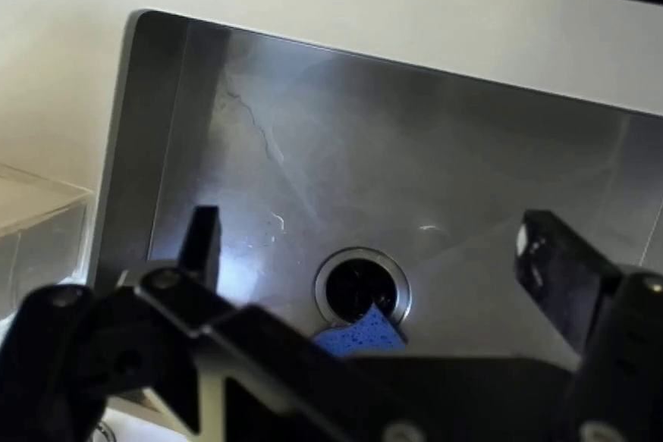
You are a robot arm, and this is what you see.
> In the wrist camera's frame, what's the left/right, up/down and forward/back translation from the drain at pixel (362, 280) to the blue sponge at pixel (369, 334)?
0.3 inches to the right, 2.6 inches down, 0.2 inches back
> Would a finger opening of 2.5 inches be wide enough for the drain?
no
